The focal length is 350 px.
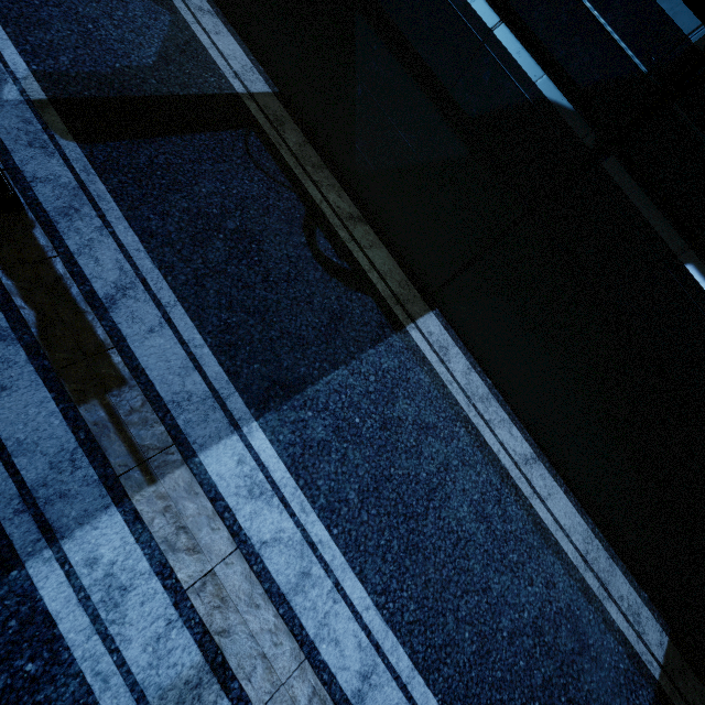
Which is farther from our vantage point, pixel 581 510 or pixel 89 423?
pixel 581 510

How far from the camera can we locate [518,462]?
18.4ft

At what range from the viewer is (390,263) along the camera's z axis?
20.1 ft

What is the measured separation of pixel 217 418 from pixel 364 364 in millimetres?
2108

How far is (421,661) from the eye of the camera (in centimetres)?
392

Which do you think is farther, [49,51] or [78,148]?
[49,51]

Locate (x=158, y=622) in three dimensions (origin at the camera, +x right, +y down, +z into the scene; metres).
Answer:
(-1.74, 2.42, 3.16)

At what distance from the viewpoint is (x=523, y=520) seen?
5.22 metres

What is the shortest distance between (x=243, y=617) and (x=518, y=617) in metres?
3.54

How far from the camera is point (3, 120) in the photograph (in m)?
4.31

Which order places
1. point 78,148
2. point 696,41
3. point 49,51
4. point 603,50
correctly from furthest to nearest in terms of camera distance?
point 49,51
point 78,148
point 603,50
point 696,41

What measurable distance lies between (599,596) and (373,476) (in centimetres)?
406

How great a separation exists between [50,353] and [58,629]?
2452 mm

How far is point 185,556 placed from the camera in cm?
339

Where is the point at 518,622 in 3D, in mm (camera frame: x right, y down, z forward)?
(2149, 3506, 4570)

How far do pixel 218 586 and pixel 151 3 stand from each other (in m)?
9.04

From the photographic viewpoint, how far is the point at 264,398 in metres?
4.32

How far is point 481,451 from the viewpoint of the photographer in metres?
5.39

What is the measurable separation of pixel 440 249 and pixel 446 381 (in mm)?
2113

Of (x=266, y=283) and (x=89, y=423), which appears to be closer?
(x=89, y=423)

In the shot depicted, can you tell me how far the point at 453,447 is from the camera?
5199 millimetres

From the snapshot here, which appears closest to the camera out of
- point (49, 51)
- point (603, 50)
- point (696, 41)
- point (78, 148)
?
point (696, 41)

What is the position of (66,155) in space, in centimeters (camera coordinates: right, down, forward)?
(-361, -248, 445)
